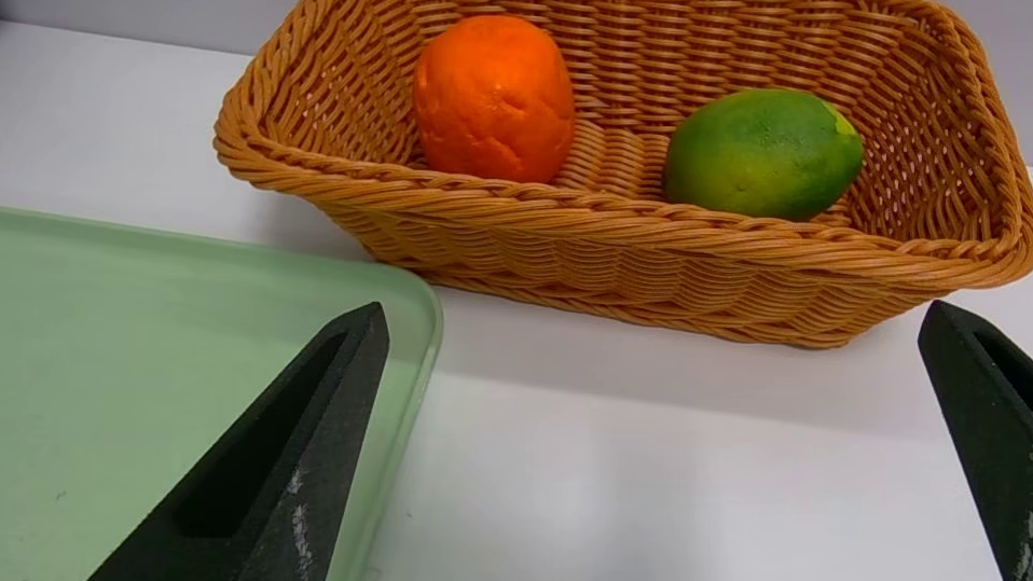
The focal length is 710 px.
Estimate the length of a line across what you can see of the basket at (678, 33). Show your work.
Physical size: about 29.3 cm
Edge pixels: (235, 85), (1032, 195)
Size in the image = sqrt((1032 - 235)^2 + (195 - 85)^2) = 805 px
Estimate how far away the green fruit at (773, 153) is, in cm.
30.3
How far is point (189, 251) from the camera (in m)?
0.33
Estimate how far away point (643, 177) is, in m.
0.37
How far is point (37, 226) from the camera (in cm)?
32.8
